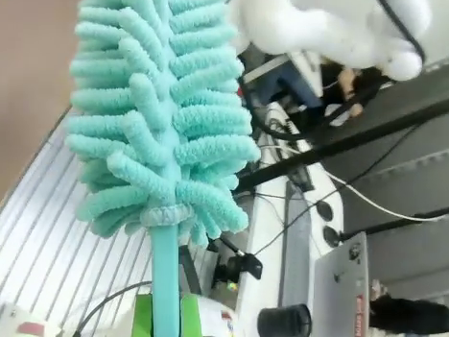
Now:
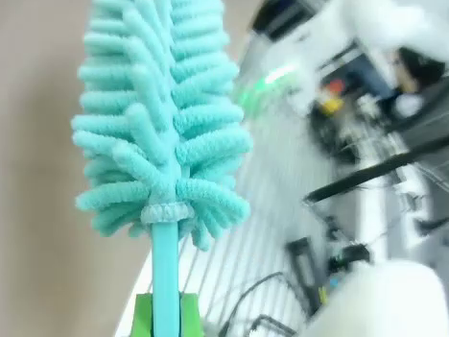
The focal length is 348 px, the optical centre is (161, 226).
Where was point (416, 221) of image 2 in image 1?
[327, 232]
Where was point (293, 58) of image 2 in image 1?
hidden
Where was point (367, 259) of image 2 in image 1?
[254, 271]
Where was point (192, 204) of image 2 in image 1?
moved
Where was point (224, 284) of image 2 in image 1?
[83, 294]
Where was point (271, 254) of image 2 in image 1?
[143, 264]
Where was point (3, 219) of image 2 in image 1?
out of view
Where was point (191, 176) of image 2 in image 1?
moved
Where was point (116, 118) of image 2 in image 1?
moved
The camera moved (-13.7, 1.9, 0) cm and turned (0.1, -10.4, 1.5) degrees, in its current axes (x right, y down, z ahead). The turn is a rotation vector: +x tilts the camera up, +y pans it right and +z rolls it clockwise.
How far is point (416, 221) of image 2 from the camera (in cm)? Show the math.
In image 1: (327, 232)
Lens distortion: too large to triangulate
Depth by eye ≈ 101.7 cm
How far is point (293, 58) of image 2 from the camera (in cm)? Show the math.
In image 1: hidden, so can't triangulate
Depth by eye ≈ 75.9 cm
